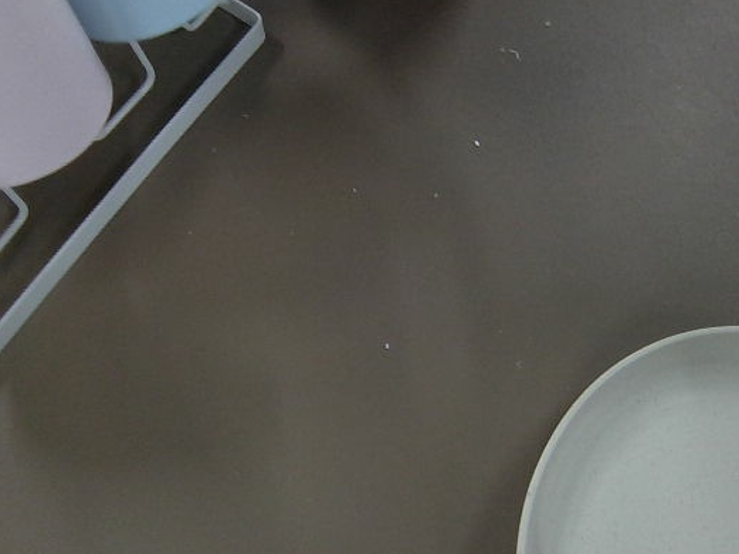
What depth would a depth sensor at the camera report for the spot at [43, 84]? (Unit: millimetres) A rough figure will do.
Answer:
211
the depth at the spot at [732, 132]? (Unit: millimetres) A rough figure will do.
Answer:
332
What's the range from the camera to the spot at [53, 30]? (Unit: millimetres) A rough figure will do.
Answer:
208
Find the depth of the spot at [558, 366]. (Unit: millimetres) A rough figure will do.
Answer:
297
